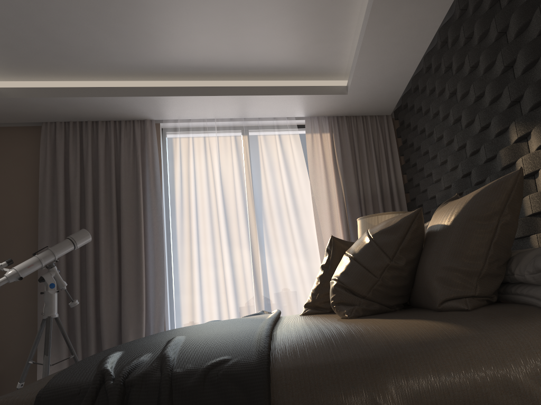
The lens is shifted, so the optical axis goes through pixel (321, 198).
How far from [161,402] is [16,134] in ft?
13.7

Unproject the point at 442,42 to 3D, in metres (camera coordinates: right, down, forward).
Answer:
(0.88, -1.13, 3.38)

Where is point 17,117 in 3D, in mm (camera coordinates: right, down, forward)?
(-2696, -715, 4117)

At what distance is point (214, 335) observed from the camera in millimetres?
1507

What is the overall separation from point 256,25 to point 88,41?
4.05ft

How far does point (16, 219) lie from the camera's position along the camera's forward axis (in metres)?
4.15

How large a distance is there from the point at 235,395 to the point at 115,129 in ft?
12.9

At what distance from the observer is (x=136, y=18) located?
3.18 m

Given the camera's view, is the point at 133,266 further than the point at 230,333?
Yes

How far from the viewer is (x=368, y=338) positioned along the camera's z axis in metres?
1.32

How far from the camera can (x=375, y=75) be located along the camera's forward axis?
404 centimetres

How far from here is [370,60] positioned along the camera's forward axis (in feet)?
12.4

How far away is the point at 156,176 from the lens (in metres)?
4.39

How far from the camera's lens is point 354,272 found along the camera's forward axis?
1.88 metres

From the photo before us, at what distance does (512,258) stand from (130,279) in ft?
11.1

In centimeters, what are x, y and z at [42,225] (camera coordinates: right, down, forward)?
(-246, 25, 409)

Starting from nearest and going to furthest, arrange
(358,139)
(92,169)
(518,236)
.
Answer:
1. (518,236)
2. (92,169)
3. (358,139)

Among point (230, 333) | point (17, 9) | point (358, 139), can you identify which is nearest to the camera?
point (230, 333)

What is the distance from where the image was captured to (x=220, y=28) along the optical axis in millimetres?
3411

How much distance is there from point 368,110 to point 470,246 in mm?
3382

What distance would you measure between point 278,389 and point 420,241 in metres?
0.92

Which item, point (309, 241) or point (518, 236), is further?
point (309, 241)

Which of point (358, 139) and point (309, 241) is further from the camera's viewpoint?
point (358, 139)
